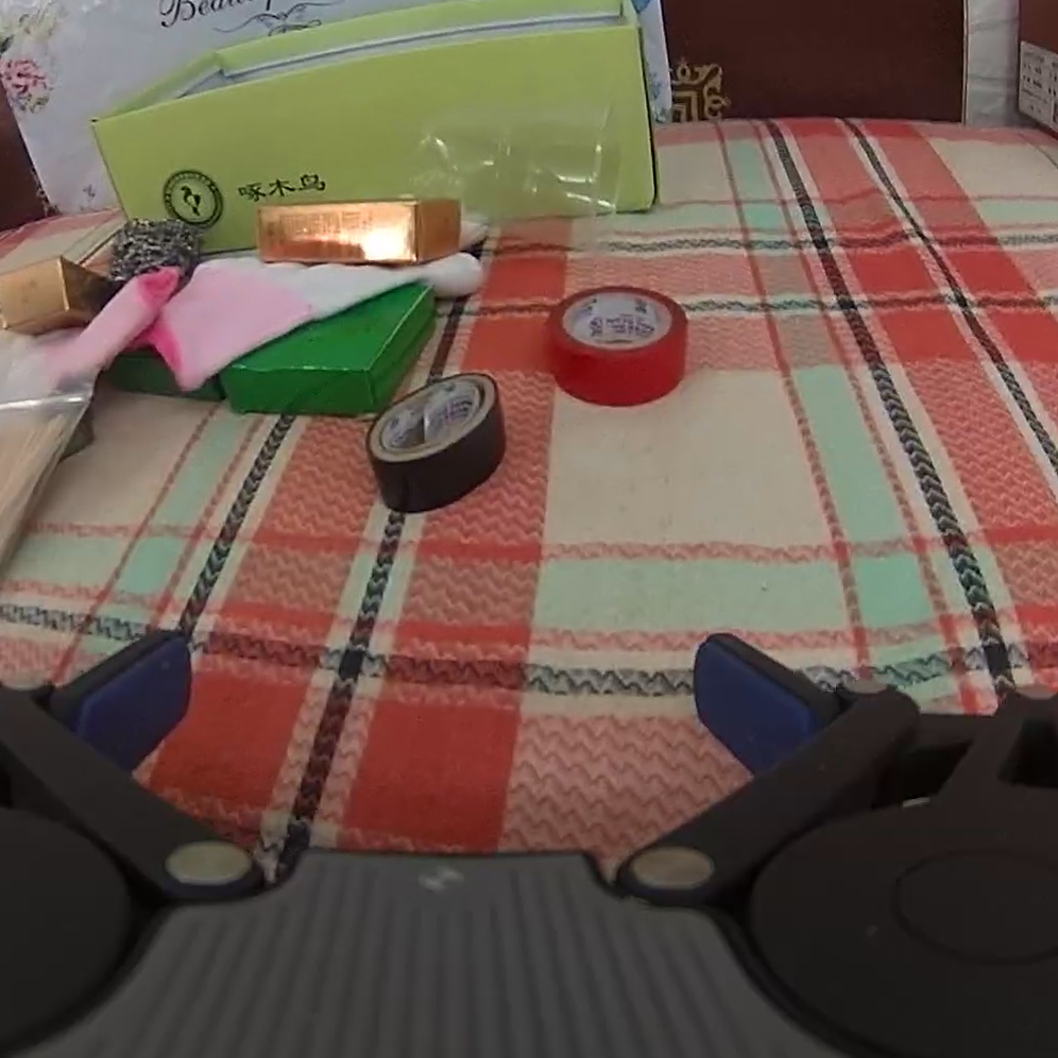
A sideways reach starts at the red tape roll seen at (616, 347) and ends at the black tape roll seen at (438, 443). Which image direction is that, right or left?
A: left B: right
A
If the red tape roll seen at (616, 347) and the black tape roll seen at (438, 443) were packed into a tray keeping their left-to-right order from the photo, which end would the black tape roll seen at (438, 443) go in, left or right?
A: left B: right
A
